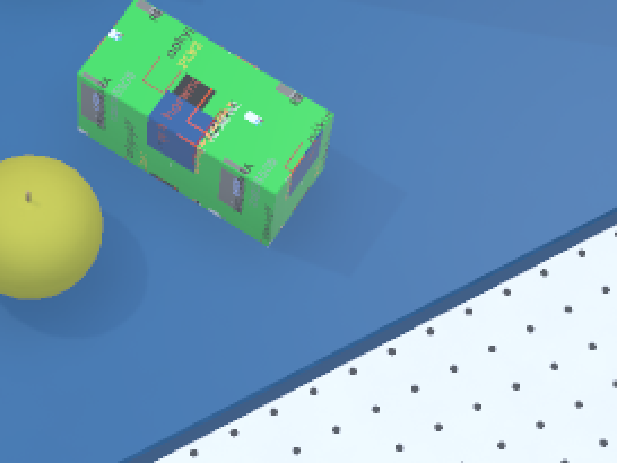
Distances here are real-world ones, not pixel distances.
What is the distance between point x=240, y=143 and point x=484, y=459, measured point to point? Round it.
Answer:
3 feet.
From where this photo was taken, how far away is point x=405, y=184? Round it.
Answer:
5 feet.
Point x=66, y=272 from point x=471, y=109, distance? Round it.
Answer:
1 foot.
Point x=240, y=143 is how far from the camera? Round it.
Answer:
4 feet.
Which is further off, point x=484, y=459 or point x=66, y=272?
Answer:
Point x=484, y=459.
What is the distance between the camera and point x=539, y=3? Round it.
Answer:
5 feet.
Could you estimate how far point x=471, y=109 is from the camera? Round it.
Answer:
5 feet.
